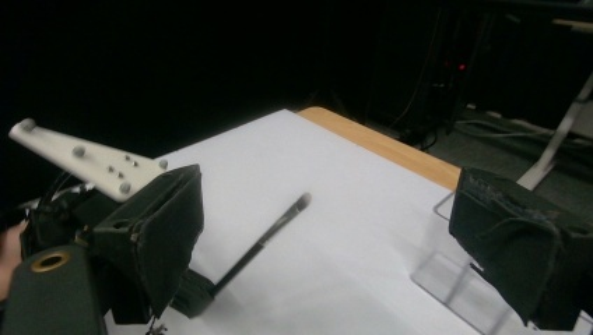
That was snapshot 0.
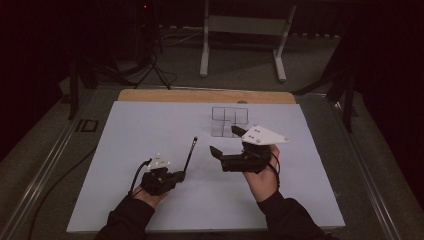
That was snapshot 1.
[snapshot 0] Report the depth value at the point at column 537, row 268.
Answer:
Looks like 6.4 cm.
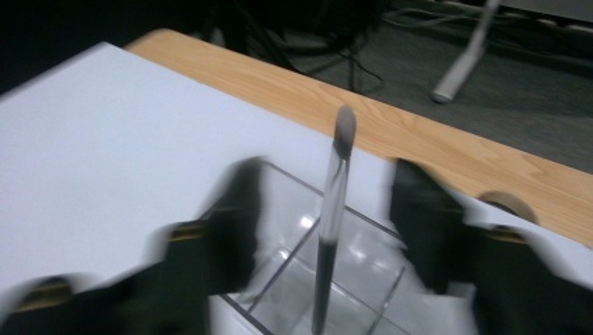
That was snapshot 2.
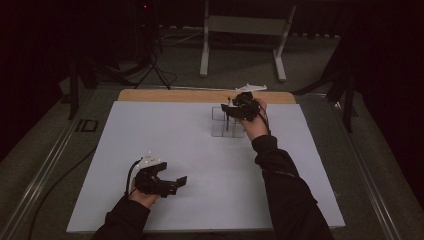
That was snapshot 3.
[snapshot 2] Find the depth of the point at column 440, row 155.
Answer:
About 30.6 cm from the camera.
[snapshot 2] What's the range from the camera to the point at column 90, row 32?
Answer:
95.3 cm or so.
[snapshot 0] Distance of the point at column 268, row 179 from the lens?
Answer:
46.4 cm or so.
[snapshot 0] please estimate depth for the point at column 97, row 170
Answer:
Roughly 19.1 cm.
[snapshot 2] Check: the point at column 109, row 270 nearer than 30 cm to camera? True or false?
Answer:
True
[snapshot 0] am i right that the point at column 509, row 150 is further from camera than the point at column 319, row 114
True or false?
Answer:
True
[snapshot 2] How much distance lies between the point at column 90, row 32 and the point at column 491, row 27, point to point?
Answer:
Looks like 179.9 cm.
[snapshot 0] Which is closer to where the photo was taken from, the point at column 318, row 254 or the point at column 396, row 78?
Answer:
The point at column 318, row 254, by the look of it.
